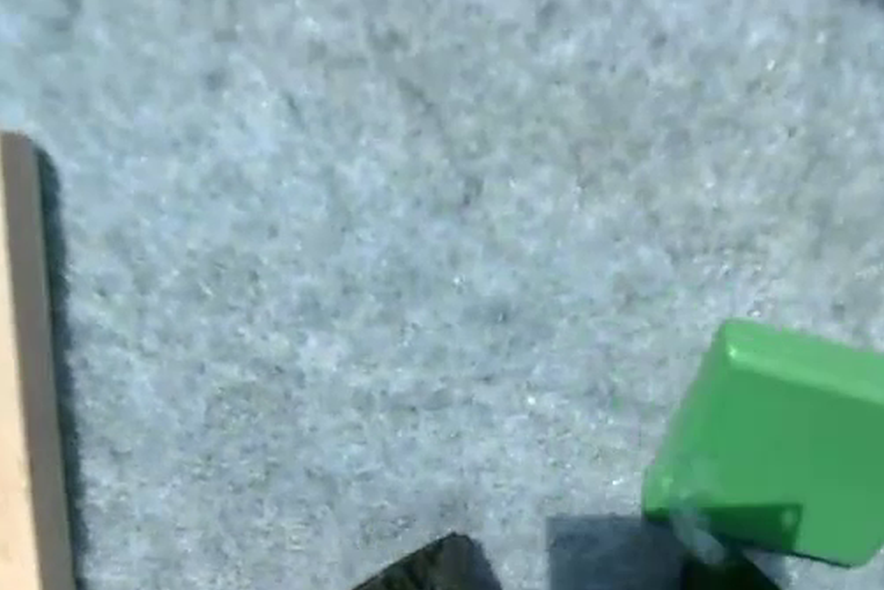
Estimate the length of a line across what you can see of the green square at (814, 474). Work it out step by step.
Physical span: about 3.1 cm
Edges: (794, 551), (849, 347)
Span in pixels = sqrt((849 - 794)^2 + (551 - 347)^2) = 211 px
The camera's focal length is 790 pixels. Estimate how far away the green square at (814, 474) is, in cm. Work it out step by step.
Depth = focal length * physical span / span in pixels = 790 * 3.1 / 211 = 11.6 cm
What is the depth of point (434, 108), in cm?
11.2
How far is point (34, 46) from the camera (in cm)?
11.0
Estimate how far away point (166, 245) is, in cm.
11.6
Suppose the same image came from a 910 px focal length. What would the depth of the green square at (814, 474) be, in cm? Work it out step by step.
Depth = focal length * physical span / span in pixels = 910 * 3.1 / 211 = 13.4 cm
